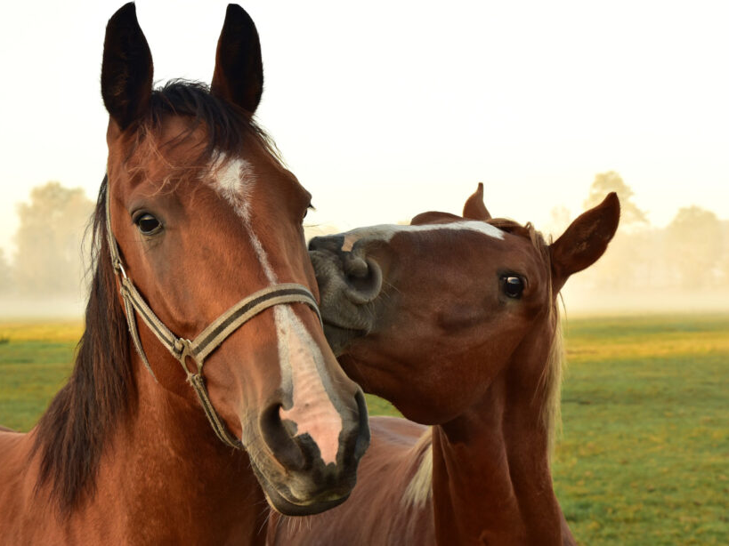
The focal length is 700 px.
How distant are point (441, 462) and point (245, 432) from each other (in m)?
1.47

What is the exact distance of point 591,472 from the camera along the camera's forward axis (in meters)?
9.29

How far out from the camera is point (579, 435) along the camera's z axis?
1154 cm

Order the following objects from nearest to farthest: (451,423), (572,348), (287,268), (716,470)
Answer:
(287,268) < (451,423) < (716,470) < (572,348)

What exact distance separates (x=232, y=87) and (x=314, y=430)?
1180 mm

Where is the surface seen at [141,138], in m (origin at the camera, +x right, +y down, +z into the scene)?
(-0.65, -0.39, 2.04)

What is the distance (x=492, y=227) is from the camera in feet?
9.69

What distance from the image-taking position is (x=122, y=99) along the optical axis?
6.77 ft

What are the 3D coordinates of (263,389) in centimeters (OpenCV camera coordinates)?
(-24, 27, 163)

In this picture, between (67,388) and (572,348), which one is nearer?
(67,388)

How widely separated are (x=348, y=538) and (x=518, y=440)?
47.2 inches

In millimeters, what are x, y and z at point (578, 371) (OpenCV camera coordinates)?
(6235, 2872, 20122)

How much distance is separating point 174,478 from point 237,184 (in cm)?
88

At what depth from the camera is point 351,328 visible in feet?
7.94

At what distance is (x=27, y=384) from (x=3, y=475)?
52.5ft

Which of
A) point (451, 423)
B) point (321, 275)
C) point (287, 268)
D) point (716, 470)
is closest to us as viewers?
point (287, 268)

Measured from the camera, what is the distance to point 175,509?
2053 millimetres

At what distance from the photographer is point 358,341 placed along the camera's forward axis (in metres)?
2.50

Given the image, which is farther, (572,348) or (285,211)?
(572,348)

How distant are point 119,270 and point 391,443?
2.71 metres

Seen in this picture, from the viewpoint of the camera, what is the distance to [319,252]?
2410mm

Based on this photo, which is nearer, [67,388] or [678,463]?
[67,388]

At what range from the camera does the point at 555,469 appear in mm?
9725
